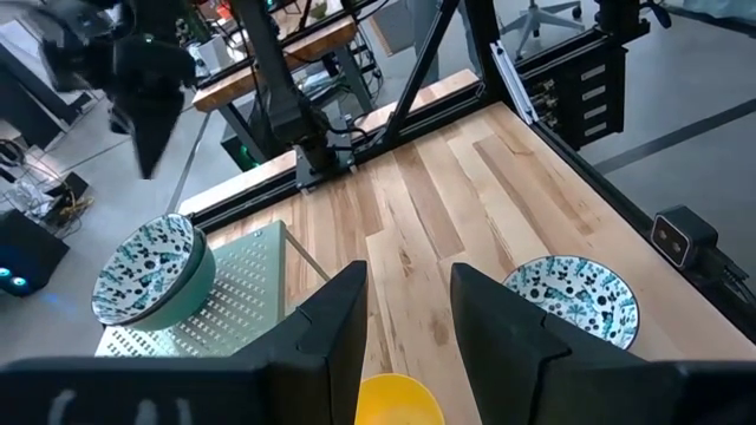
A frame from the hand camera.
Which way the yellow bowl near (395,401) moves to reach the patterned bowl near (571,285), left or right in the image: right.
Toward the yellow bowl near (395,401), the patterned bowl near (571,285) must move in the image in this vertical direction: down.
